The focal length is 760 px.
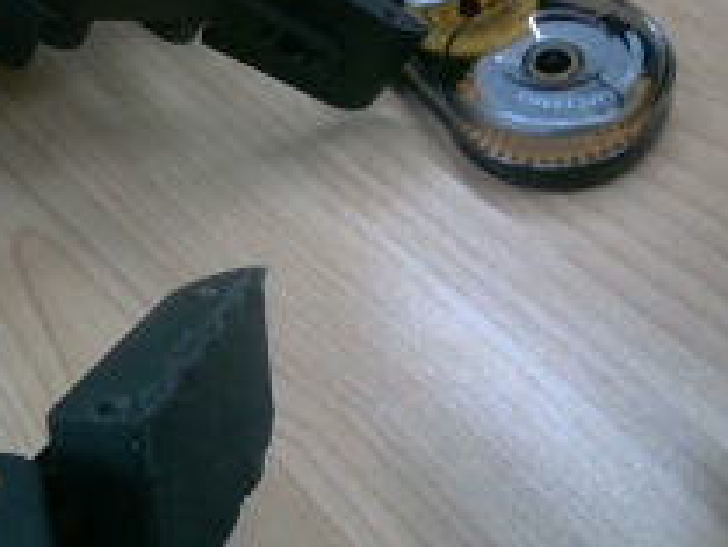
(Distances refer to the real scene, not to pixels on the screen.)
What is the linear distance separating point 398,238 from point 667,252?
5.3cm

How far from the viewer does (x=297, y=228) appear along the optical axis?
159mm

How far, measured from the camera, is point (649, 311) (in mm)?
133

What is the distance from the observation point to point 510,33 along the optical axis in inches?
6.25

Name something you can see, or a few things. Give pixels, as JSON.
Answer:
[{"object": "clear correction tape dispenser", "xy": [552, 67]}]

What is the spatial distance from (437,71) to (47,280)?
91 mm

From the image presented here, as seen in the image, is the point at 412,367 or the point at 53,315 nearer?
the point at 412,367

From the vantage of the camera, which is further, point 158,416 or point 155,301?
point 155,301

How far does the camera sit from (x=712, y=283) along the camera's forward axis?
133 mm

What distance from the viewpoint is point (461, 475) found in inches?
4.87

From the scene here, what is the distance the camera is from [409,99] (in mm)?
174

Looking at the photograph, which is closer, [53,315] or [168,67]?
[53,315]

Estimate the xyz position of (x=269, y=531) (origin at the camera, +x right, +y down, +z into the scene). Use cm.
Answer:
(-1.5, 4.2, 12.6)

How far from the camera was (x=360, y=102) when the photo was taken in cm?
16.2

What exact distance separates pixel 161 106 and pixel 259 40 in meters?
0.049

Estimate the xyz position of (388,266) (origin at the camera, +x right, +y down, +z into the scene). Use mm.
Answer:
(5, -1, 150)

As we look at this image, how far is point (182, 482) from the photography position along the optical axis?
71mm

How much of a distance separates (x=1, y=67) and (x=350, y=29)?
107 millimetres
